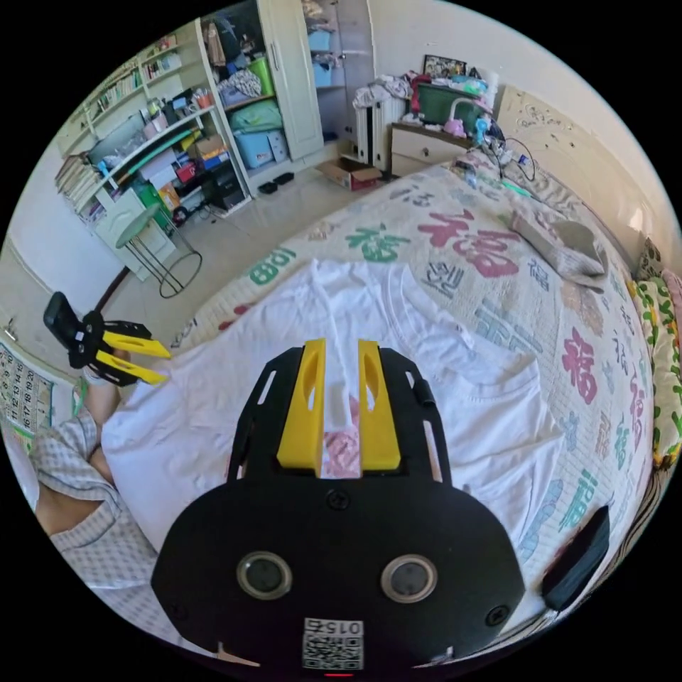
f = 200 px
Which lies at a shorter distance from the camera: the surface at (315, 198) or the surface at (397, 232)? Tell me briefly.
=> Should be the surface at (397, 232).
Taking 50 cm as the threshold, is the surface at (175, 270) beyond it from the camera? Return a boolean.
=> True
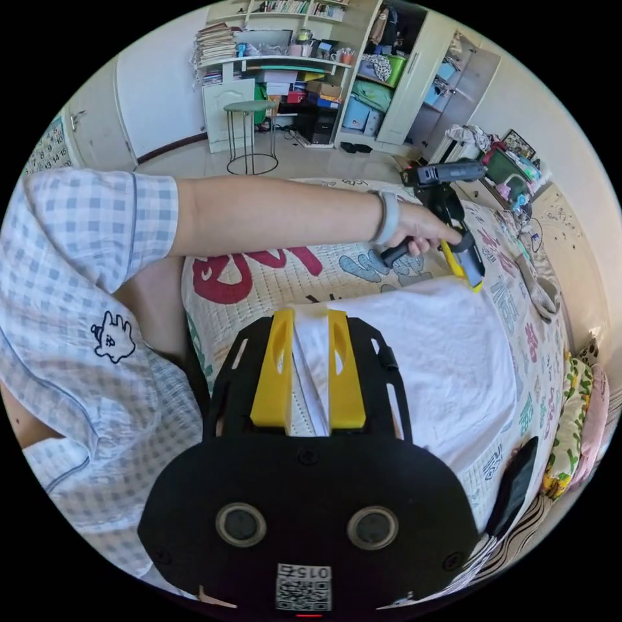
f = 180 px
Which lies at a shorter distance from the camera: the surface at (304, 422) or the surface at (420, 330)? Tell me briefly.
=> Should be the surface at (304, 422).
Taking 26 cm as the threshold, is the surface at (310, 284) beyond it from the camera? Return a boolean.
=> False
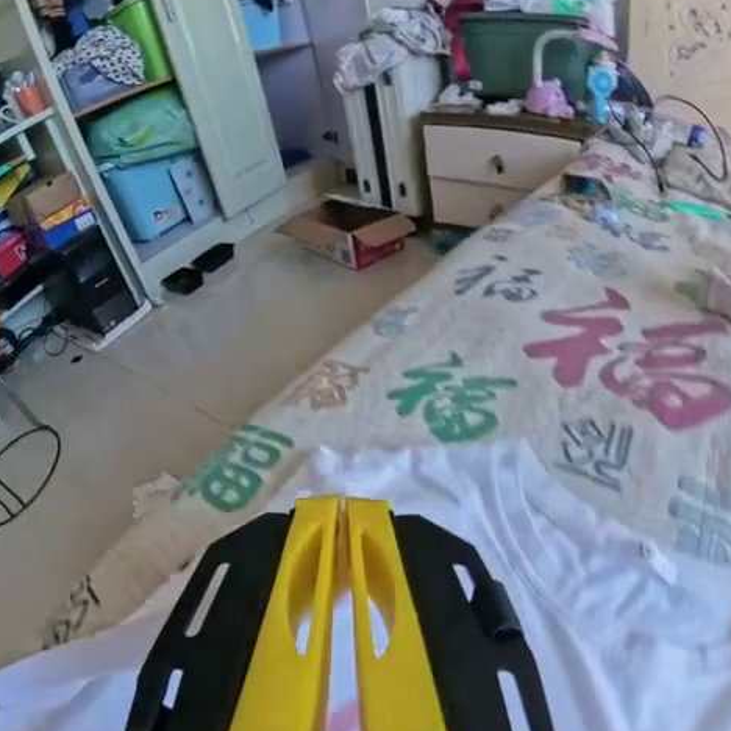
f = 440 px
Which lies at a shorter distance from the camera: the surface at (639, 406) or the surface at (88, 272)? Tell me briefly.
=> Should be the surface at (639, 406).
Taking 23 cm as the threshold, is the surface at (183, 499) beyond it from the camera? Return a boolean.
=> True
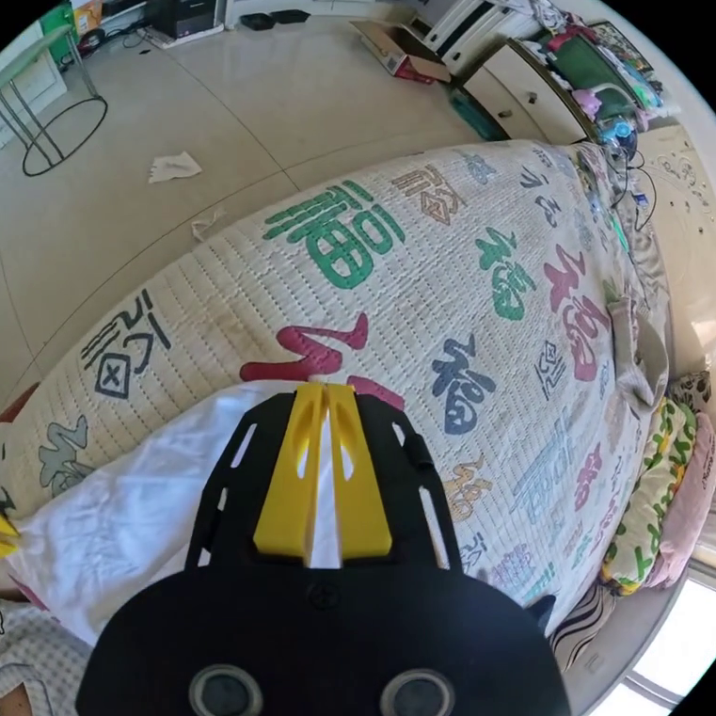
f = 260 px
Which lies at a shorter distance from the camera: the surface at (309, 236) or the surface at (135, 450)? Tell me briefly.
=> Should be the surface at (135, 450).
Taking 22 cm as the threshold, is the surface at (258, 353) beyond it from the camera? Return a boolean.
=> False
